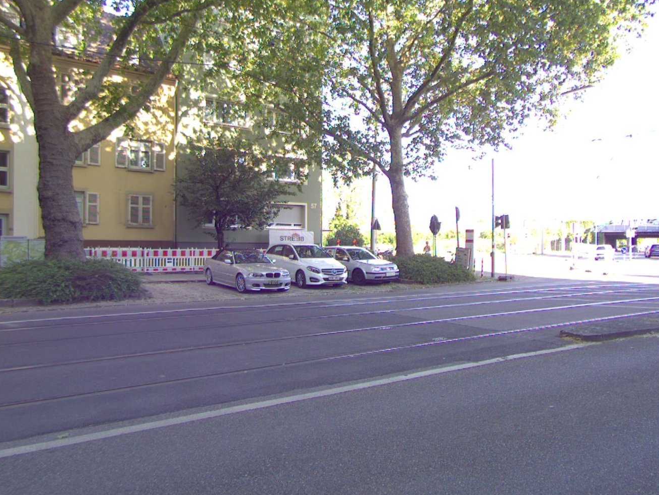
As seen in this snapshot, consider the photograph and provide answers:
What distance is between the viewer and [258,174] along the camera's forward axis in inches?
1075

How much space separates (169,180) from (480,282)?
15.1 meters

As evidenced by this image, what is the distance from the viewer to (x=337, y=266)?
17.9 m

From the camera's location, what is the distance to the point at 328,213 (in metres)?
69.1

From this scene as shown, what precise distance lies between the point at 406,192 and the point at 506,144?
690cm

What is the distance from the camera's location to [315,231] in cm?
3275

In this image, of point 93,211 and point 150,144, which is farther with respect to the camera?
point 150,144

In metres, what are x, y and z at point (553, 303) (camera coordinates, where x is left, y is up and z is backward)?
(-5.30, -1.28, -12.19)

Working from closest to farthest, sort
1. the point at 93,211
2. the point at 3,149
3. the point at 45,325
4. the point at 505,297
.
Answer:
the point at 45,325, the point at 505,297, the point at 3,149, the point at 93,211

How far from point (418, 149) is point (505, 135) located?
4.78m

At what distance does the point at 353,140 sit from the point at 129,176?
13.1 metres

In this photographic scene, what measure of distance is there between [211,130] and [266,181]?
4466 mm

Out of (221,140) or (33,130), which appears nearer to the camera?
(33,130)

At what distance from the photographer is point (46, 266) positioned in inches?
501

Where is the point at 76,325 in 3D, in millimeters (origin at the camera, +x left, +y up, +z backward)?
(4225, -1251, -8046)

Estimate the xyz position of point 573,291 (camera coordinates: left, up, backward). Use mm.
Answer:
(-7131, -1245, -15065)

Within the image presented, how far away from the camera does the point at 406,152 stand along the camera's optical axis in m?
26.2

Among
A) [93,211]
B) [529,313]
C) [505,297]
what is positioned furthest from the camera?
[93,211]

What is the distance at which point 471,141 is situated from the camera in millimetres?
26658

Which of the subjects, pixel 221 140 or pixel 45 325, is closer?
pixel 45 325

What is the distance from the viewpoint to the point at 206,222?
28139 millimetres

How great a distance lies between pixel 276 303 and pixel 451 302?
166 inches

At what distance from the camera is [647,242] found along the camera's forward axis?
218 feet
